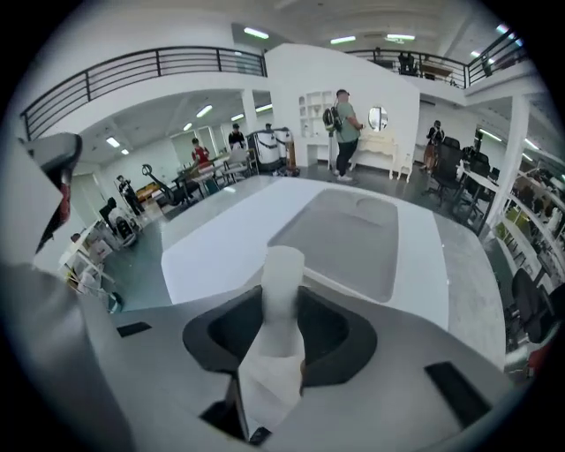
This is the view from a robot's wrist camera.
Guess how far the backpack near (330, 119) is from the lens.
(A) 0.94 m
(B) 0.49 m
(C) 1.84 m
(C) 1.84 m
Let me know the depth of point (214, 278).
(A) 0.27 m
(B) 0.44 m
(A) 0.27 m
What distance separates point (310, 141) from the camera?
(A) 2.91 m
(B) 4.77 m
(C) 7.81 m
(A) 2.91 m
Point (311, 170) is how far from the camera?
(A) 2.99 m
(B) 5.07 m
(A) 2.99 m
Please determine whether point (202, 267) is closer to the camera than point (379, 190).
(A) No
(B) Yes
(B) Yes
Which is at less depth: point (320, 130) or point (399, 183)?
(A) point (320, 130)
(B) point (399, 183)
(B) point (399, 183)
